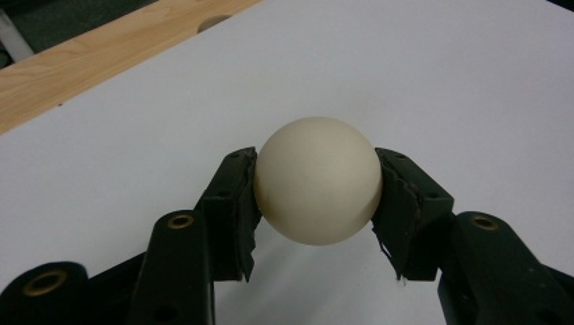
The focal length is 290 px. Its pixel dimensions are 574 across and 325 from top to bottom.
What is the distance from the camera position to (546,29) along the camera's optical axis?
0.267 meters

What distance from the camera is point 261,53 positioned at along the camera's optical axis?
23.8 centimetres

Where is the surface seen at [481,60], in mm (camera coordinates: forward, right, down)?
(243, 162, -86)

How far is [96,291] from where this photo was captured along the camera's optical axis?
0.061m

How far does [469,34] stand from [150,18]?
0.986 ft

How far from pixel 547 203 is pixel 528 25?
0.190m

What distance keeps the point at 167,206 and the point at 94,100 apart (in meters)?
0.104

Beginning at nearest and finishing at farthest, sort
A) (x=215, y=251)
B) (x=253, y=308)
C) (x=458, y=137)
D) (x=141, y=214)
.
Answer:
(x=215, y=251), (x=253, y=308), (x=141, y=214), (x=458, y=137)

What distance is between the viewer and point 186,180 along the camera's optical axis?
177 mm

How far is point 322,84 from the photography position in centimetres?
22.2

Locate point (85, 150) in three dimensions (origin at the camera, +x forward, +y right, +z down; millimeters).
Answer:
(185, -127, -8)

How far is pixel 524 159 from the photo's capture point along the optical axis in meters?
0.193

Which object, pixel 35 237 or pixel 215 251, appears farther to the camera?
pixel 35 237

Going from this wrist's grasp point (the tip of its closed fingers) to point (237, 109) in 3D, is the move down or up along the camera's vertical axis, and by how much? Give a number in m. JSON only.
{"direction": "up", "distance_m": 0.045}

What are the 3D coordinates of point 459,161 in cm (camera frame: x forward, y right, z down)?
(19.1, 11.3, -0.1)

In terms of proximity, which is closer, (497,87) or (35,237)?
(35,237)

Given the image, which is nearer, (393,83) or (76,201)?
(76,201)

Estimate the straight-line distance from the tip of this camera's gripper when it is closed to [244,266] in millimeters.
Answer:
44

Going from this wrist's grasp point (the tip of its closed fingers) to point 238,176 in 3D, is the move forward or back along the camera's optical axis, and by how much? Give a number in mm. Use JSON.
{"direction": "back", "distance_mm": 30}

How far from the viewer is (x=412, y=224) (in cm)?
7.2

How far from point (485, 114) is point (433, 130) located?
0.149 ft

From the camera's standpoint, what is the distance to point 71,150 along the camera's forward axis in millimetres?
185

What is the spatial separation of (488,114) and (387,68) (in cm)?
8.0

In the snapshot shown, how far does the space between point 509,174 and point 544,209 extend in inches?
1.05

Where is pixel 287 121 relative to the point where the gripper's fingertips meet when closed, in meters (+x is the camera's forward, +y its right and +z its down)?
(0.089, -0.009, -0.036)

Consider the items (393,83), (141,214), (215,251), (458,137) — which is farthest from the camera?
(393,83)

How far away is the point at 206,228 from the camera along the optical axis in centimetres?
7.1
